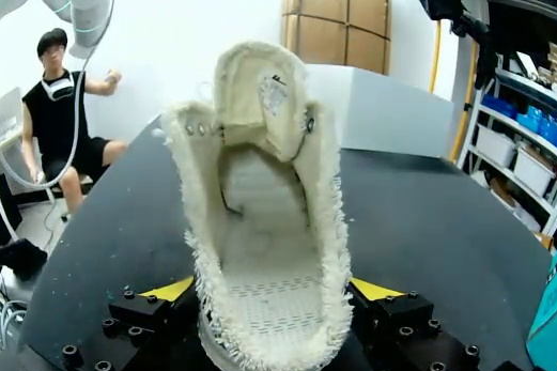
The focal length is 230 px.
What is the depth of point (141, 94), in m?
1.258
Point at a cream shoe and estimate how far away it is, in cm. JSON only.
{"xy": [267, 268], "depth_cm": 13.3}
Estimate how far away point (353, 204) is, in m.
0.225
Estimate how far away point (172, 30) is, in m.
1.056
